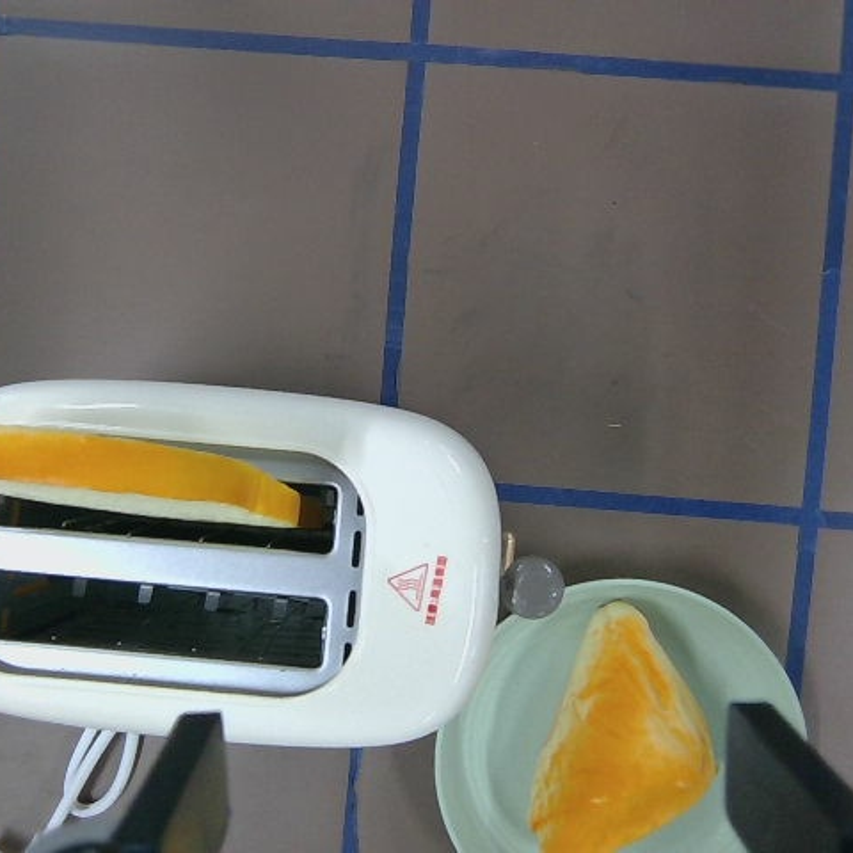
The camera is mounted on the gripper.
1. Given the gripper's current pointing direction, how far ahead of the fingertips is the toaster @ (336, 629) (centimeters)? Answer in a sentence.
The toaster @ (336, 629) lies ahead of the gripper tips, along the gripper axis, by 14.0 cm.
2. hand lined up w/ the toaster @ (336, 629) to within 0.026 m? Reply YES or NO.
NO
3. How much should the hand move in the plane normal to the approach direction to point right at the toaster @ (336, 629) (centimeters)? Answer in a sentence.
In the tool frame, pointing the fingers straight at the toaster @ (336, 629) calls for a shift of 3.9 cm left and 3.3 cm down.
